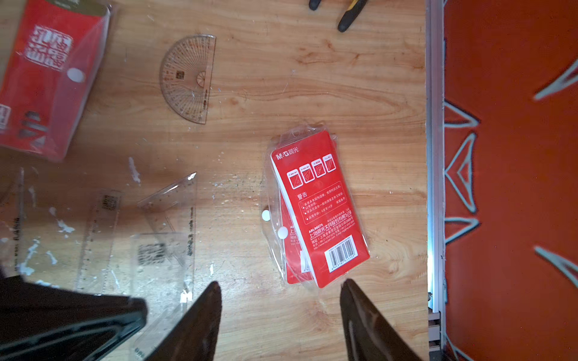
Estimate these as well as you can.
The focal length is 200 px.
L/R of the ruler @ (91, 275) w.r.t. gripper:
Left.
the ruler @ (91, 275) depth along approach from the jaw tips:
90 millimeters.
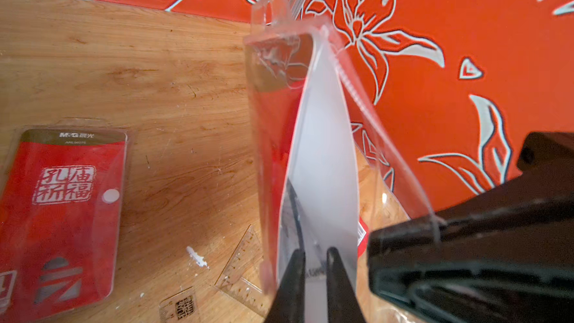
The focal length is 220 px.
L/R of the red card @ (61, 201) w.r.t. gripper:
Left.
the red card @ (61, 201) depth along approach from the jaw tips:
90 millimeters.
